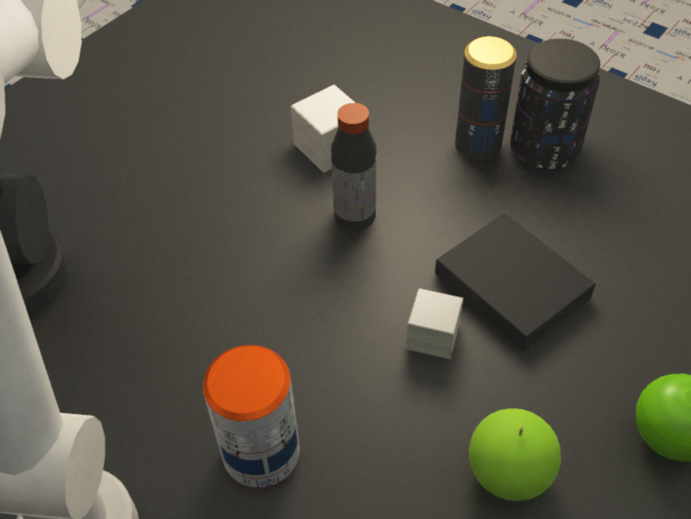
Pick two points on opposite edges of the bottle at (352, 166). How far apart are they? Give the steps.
Physical size ≈ 4.3 cm
Edges: (332, 166), (376, 166)
Apparent size = 376 - 332 = 44 px
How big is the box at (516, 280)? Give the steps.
Physical size ≈ 12.3 cm
Edges: (468, 238), (562, 320)
Apparent size = √((562 - 468)² + (320 - 238)²) = 125 px
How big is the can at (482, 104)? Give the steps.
Physical size ≈ 13.7 cm
Edges: (473, 159), (493, 38)
Apparent size = √((493 - 473)² + (159 - 38)²) = 123 px
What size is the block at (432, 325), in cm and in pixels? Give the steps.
Physical size ≈ 5.7 cm
Edges: (426, 353), (440, 293)
Apparent size = √((440 - 426)² + (353 - 293)²) = 62 px
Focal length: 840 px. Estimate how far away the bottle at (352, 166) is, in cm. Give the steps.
Distance from the camera = focal length × physical size / apparent size = 840 × 4.3 / 44 = 82.1 cm
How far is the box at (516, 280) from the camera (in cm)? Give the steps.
Distance from the camera = focal length × physical size / apparent size = 840 × 12.3 / 125 = 82.7 cm
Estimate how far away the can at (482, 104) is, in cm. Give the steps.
Distance from the camera = focal length × physical size / apparent size = 840 × 13.7 / 123 = 93.6 cm
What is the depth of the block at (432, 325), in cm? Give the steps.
Distance from the camera = focal length × physical size / apparent size = 840 × 5.7 / 62 = 77.2 cm
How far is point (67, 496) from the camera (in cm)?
54.9
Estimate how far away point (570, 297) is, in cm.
79.6
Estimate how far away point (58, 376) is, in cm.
78.0
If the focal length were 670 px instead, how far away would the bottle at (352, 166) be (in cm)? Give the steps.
Distance from the camera = focal length × physical size / apparent size = 670 × 4.3 / 44 = 65.5 cm
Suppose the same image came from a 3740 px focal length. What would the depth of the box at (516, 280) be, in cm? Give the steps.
Distance from the camera = focal length × physical size / apparent size = 3740 × 12.3 / 125 = 368.0 cm
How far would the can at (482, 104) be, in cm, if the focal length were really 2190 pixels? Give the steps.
Distance from the camera = focal length × physical size / apparent size = 2190 × 13.7 / 123 = 243.9 cm
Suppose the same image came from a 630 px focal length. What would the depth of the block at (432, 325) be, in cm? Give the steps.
Distance from the camera = focal length × physical size / apparent size = 630 × 5.7 / 62 = 57.9 cm
